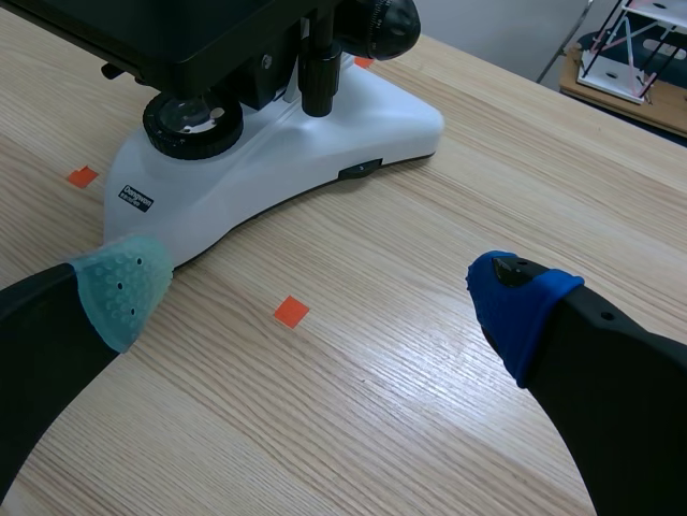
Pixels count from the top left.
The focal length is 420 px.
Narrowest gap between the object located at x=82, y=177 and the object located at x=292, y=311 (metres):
0.20 m
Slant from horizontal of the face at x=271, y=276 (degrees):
0 deg
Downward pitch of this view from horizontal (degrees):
58 deg
